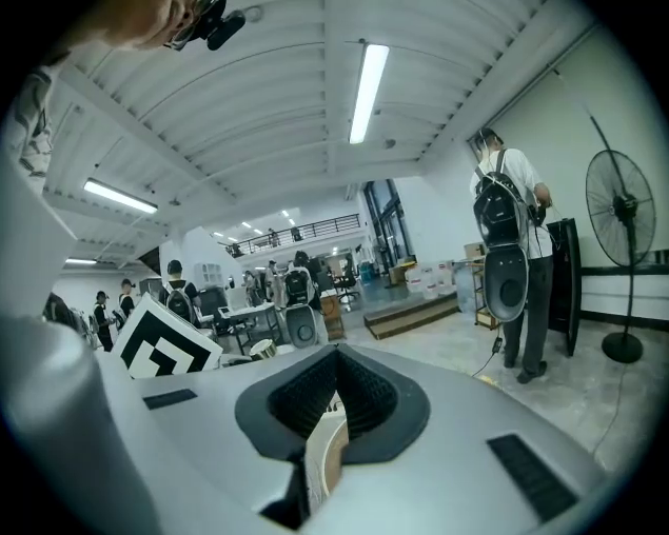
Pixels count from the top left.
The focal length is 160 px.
So how far away from us is pixel [360, 303] in this picture? Report lengths in m. Number only.
Answer:
3.19
What's the camera depth reading for pixel [368, 130]? Report lengths in m. Number only.
Answer:
1.76
What's the distance from my viewpoint to pixel [448, 191]? Report lengths in m. Number only.
Answer:
2.29
